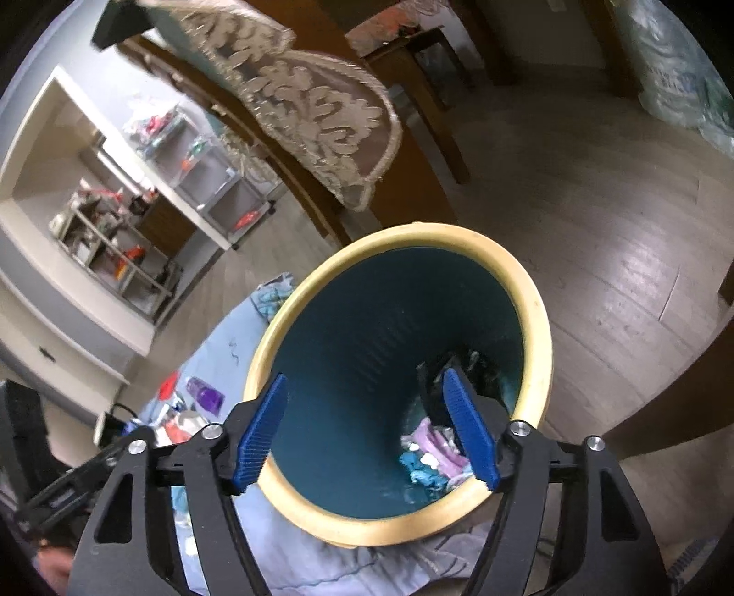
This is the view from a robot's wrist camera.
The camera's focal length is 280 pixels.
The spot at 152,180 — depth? From where the picture was taken, the spot at 152,180 is about 118.5 cm away.
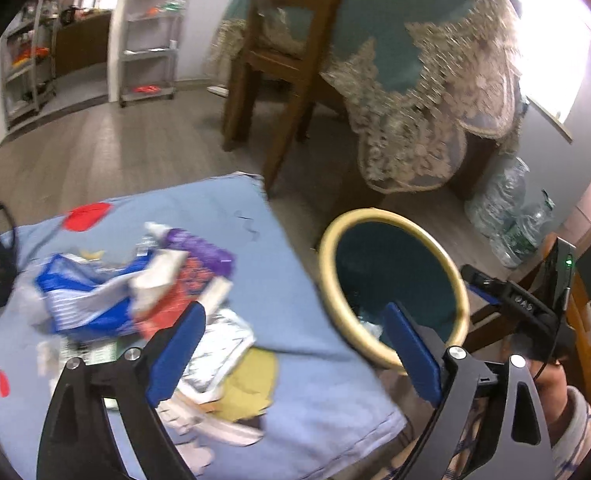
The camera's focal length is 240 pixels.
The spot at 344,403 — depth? From where the picture was taken, the spot at 344,403 is about 20.4 cm away.
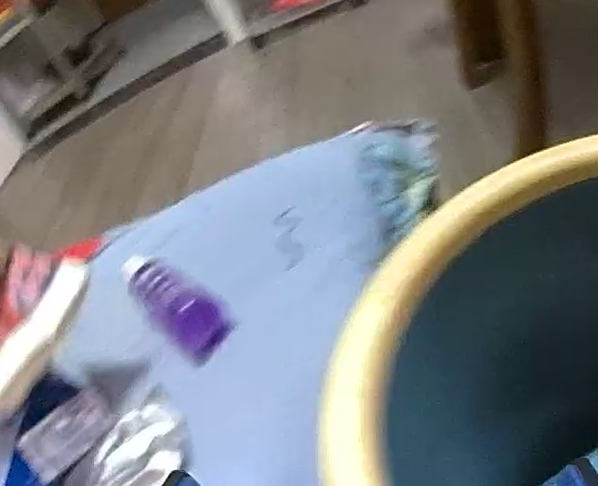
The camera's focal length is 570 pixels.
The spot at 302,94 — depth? From where the picture was taken, the spot at 302,94 is about 116.8 cm away.
